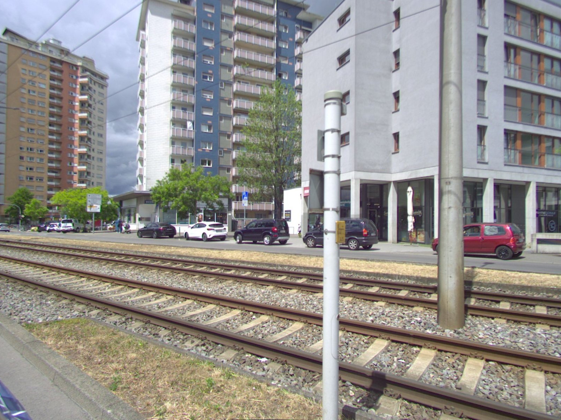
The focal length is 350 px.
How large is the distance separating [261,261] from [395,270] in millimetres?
4558

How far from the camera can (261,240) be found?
889 inches

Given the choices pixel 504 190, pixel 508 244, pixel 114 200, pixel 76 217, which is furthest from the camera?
pixel 114 200

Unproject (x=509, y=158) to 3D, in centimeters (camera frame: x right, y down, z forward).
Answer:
(1489, -330, 2333)

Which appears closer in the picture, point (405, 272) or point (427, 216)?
point (405, 272)

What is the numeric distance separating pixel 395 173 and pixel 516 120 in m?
8.42

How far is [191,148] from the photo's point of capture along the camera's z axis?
2229 inches

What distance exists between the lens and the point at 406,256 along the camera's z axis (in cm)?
1594

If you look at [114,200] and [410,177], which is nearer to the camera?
[410,177]

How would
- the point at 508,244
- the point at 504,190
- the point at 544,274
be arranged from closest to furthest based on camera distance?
1. the point at 544,274
2. the point at 508,244
3. the point at 504,190

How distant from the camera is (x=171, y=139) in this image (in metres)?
54.6

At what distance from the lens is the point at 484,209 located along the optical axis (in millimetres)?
25342

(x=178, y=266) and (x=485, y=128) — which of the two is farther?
(x=485, y=128)

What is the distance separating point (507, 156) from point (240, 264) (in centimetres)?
2037

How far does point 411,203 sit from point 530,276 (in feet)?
44.0

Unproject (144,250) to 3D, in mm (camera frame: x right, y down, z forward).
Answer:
(-7004, 2022, 17720)

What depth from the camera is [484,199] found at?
22.5 meters

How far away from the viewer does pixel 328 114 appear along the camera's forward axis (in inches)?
91.4

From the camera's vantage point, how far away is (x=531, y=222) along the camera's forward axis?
23.8m

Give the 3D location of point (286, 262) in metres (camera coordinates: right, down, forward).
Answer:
(0.21, 1.76, 12.09)

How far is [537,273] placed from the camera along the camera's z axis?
31.2 feet

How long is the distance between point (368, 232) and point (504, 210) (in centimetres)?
1538

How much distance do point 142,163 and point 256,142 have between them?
23.5m
